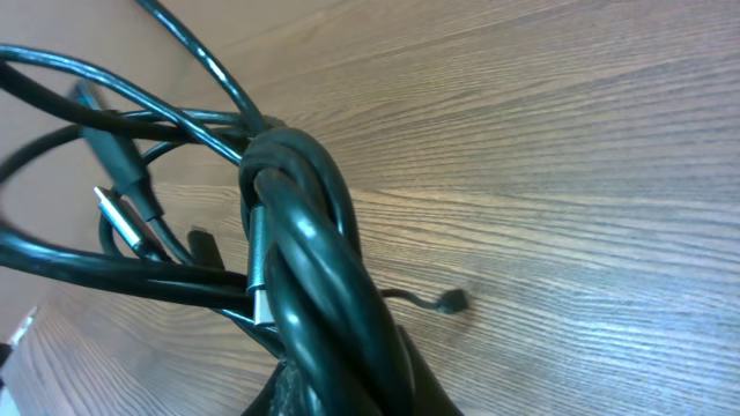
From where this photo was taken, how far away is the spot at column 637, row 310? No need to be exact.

The camera is 23 centimeters from the spot at column 637, row 310.

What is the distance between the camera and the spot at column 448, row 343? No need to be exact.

Depth: 28 centimeters.

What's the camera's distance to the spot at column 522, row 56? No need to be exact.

Estimated at 37 centimeters.

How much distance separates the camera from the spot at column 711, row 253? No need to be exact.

Depth: 22 centimeters.

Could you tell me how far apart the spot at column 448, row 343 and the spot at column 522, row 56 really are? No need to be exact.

My estimate is 29 centimeters.

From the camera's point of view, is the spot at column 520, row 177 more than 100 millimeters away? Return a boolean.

true

